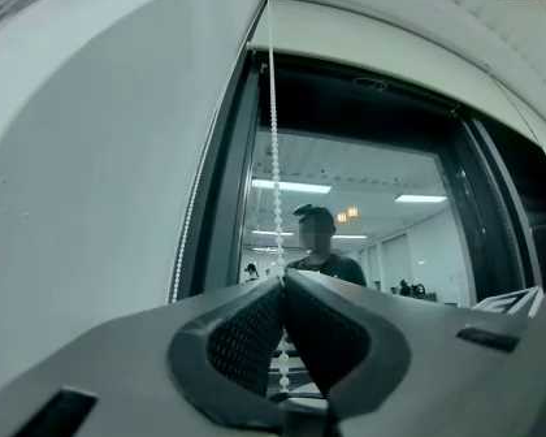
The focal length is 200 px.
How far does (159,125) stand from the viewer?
7.06 inches

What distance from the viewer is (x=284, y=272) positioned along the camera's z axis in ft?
0.37

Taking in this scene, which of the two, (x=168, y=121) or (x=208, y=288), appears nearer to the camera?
(x=168, y=121)

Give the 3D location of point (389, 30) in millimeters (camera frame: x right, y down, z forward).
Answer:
(577, -886, 592)

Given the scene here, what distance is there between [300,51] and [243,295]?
0.63m

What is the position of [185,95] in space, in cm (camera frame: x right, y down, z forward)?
(-11.9, -15.9, 21.5)

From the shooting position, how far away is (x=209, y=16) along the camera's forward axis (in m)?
0.20

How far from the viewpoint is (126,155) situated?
0.465 ft

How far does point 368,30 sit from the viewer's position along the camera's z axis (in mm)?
549

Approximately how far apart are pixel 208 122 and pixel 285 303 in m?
0.33

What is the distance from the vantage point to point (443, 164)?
632 mm

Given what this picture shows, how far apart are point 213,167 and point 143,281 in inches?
7.62

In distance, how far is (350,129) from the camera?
0.65 metres

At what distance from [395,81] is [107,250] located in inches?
31.40

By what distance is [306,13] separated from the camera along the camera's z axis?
1.769 feet

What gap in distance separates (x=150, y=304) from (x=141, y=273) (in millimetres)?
47

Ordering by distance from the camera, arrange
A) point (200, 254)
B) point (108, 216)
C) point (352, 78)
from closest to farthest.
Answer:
point (108, 216) < point (200, 254) < point (352, 78)

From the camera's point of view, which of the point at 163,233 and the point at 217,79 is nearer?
the point at 163,233

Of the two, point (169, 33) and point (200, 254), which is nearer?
point (169, 33)

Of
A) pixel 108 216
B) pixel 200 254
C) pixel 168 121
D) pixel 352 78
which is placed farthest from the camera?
pixel 352 78

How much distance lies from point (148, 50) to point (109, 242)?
0.17m

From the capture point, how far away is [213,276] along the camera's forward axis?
278 mm

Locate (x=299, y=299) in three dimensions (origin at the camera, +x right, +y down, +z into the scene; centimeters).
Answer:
(1.4, 4.2, 10.1)
